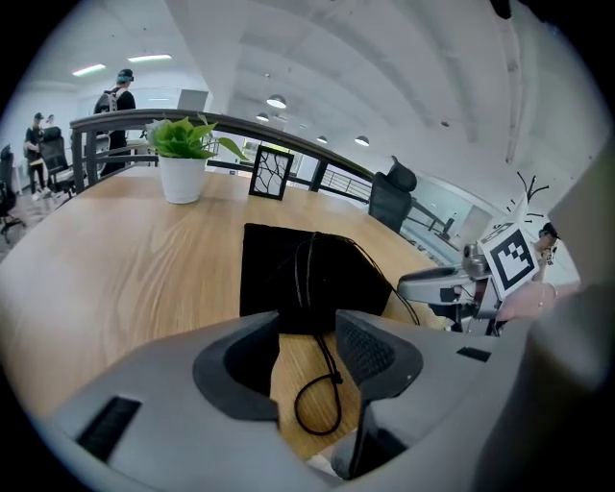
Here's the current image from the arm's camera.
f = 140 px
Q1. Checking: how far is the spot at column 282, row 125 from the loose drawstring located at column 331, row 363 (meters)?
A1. About 6.806 m

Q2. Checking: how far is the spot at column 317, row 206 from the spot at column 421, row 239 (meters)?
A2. About 1.097 m

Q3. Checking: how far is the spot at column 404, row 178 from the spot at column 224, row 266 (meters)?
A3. About 1.136 m

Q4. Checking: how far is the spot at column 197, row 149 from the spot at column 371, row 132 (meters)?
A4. About 6.004 m

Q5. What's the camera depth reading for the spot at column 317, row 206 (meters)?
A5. About 0.561 m

